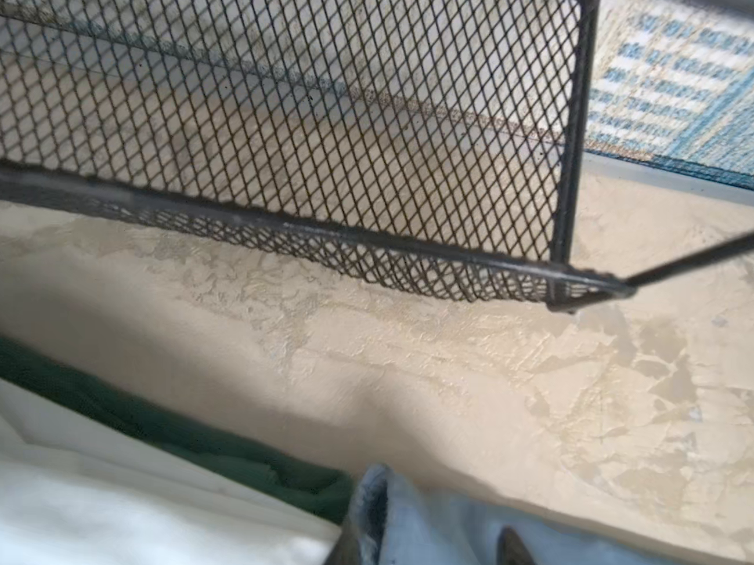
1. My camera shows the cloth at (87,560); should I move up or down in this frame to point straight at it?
Down
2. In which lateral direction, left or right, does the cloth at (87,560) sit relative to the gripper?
Left
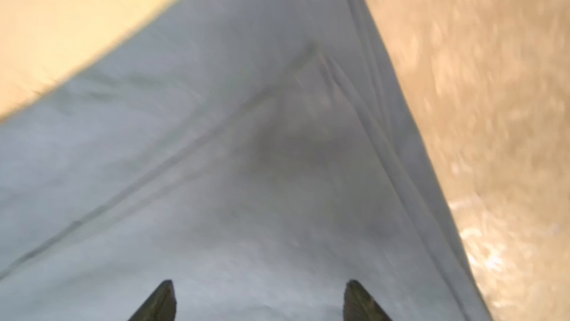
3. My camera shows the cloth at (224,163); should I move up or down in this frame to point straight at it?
Up
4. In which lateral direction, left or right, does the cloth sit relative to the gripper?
Left
